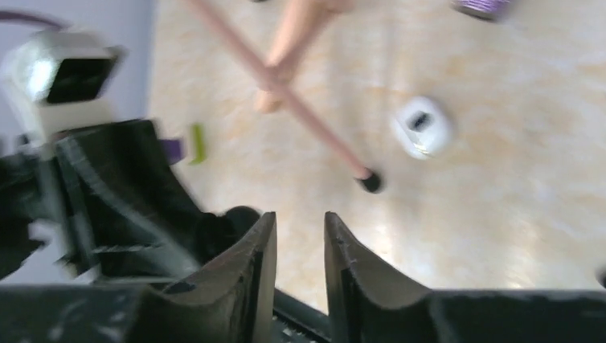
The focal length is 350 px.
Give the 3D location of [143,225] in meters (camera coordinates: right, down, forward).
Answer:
(-0.100, 0.034, 0.218)

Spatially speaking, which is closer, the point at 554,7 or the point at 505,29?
the point at 554,7

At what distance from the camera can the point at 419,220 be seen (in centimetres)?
32.6

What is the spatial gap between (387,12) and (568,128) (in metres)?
0.199

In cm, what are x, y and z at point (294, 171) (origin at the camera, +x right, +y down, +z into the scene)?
(-1.1, 0.0, 44.3)

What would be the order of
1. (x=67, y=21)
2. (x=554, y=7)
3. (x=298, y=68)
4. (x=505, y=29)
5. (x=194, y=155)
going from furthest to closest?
(x=67, y=21), (x=194, y=155), (x=298, y=68), (x=505, y=29), (x=554, y=7)

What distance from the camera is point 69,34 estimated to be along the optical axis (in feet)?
0.706

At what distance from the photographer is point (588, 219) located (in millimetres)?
237

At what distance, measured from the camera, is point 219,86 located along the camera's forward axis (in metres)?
0.567

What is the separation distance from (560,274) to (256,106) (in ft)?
1.202

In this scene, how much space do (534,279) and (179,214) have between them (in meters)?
0.267

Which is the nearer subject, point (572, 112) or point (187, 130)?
point (572, 112)

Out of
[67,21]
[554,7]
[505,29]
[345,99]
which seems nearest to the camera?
[554,7]

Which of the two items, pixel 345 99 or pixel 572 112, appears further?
pixel 345 99

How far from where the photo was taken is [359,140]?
375 mm

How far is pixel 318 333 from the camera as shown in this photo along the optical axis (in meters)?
0.414

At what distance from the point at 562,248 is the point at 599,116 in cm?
9.7

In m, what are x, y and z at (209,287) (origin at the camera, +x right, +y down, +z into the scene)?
(-0.019, 0.024, 0.071)

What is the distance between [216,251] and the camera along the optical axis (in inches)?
9.03

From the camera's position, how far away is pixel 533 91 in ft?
0.856

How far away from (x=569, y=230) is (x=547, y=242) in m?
0.017

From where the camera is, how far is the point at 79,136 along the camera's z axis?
213mm

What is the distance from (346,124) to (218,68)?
29.0 centimetres
